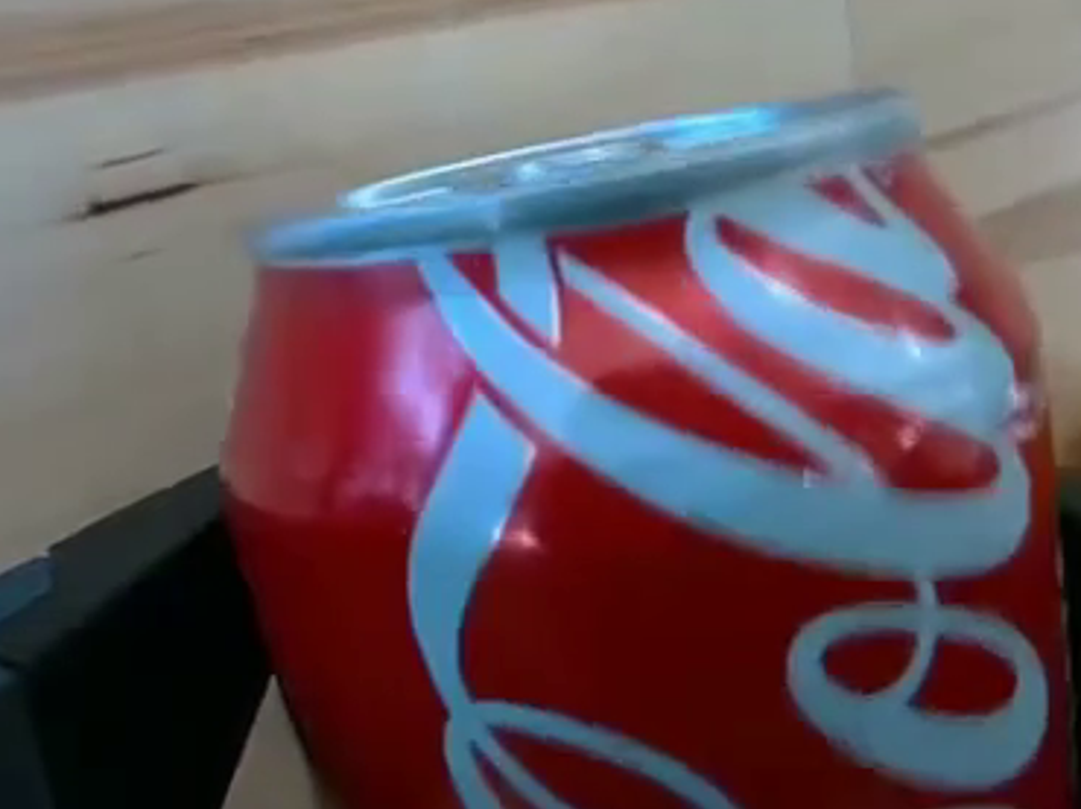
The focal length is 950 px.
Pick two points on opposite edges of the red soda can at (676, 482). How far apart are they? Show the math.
Actual span ≈ 6.4 cm
Edge pixels: (231, 512), (1050, 458)
Span in the image = sqrt((1050 - 231)^2 + (512 - 458)^2) = 821 px
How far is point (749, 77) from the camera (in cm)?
10.3
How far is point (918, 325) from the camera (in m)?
0.066
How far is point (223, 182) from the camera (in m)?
0.092
